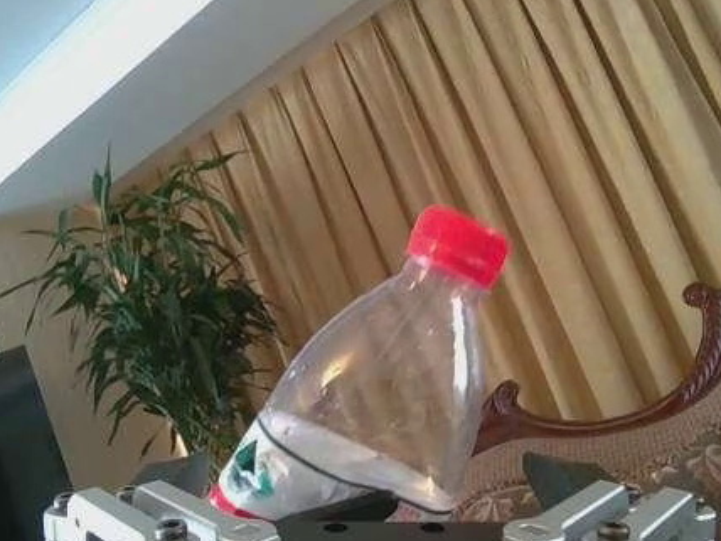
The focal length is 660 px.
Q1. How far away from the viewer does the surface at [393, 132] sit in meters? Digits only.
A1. 2.6

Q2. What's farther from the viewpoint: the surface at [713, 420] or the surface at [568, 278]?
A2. surface at [568, 278]

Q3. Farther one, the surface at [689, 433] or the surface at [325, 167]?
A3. surface at [325, 167]

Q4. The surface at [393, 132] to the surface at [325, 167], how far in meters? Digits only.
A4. 0.3

